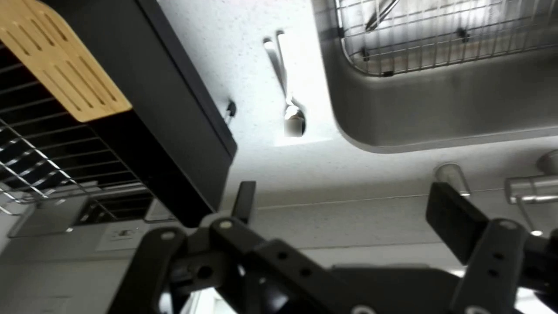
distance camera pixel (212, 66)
47.1cm

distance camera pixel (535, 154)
53.2cm

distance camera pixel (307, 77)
46.9cm

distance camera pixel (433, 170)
58.2cm

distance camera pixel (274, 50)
44.2cm

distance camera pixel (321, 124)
53.0cm

